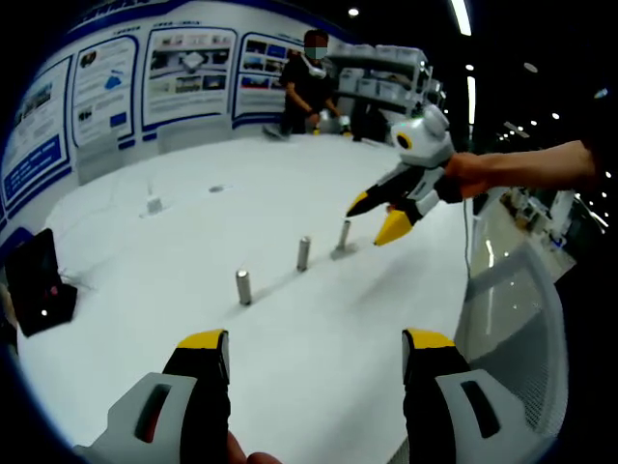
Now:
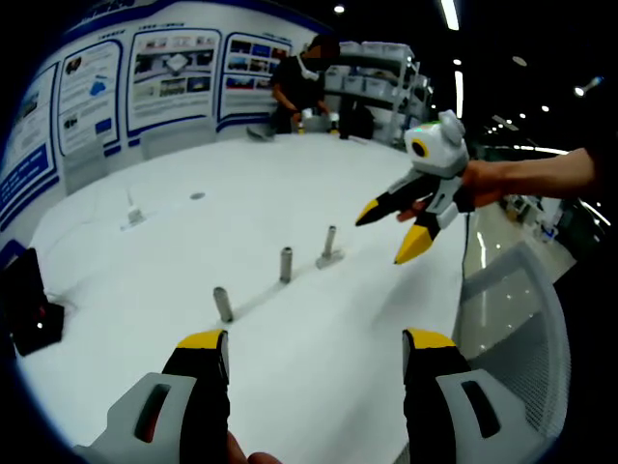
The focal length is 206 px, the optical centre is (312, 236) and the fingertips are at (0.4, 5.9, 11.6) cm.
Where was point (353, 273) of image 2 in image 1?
[366, 266]
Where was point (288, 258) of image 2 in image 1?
[305, 248]
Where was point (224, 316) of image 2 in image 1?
[243, 299]
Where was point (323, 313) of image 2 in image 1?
[337, 301]
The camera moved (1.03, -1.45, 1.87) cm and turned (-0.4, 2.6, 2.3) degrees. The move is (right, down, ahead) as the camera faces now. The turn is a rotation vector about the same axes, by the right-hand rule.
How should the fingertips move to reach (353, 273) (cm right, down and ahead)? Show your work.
Match in image 1: (366, 266)
Lens distortion: small
With the camera's turn undone = (366, 266) rotated by (0.4, -2.6, -2.3) degrees = (357, 262)
Parallax in y = 262 - 273 = -11 px
Pixels from centre = 262 - 236 = 26 px
Depth = (focal length * move down - pixels from centre * move ahead) / parallax = (206 * (-1.45) - 26 * 1.87) / (-11) = (-298.7 - 48.62) / (-11) = -347.32 / (-11) = 31.6 cm
Right of the camera ≈ 6.4 cm
Down from the camera ≈ 5.8 cm
Offset = (right, down, depth) - fingertips = (6.4, 5.8, 31.6) - (0.4, 5.9, 11.6) = (6.0, -0.1, 20.0) cm
If I closed now, would that point be between the fingertips? no
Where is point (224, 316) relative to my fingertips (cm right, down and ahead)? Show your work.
Match in image 1: (243, 299)
Lens distortion: too large to triangulate
Depth by eye ≈ 21.2 cm
Right of the camera ≈ -10.3 cm
Down from the camera ≈ 9.3 cm
Offset = (right, down, depth) - fingertips = (-10.3, 9.3, 21.2) - (0.4, 5.9, 11.6) = (-10.7, 3.4, 9.6) cm
If I closed now, would that point be between the fingertips? no
